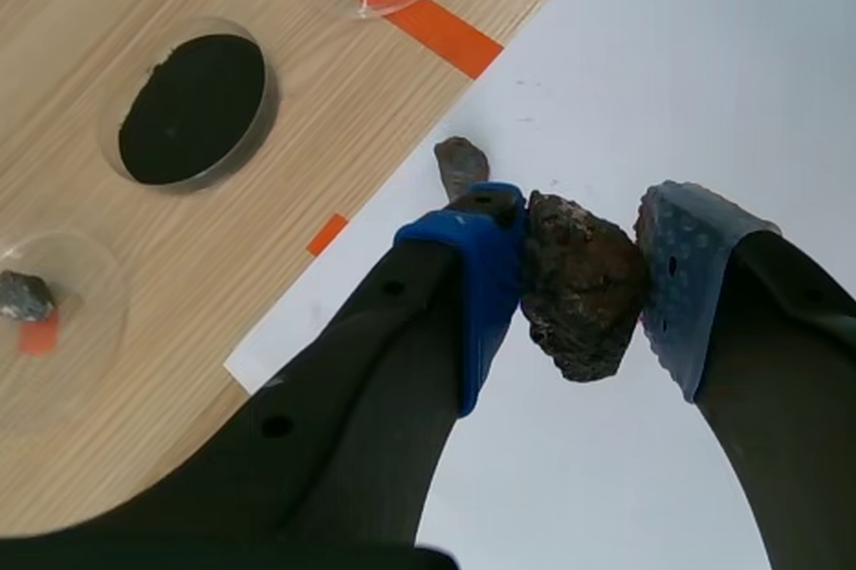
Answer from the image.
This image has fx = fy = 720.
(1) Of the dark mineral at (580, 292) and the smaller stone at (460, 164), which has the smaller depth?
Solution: The dark mineral
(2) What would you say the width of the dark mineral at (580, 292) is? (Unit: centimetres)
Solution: 2.5 cm
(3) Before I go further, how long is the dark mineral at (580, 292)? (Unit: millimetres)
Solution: 35 mm
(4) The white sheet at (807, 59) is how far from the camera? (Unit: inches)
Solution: 11.2 in
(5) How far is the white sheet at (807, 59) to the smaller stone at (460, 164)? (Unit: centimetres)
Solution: 14.3 cm
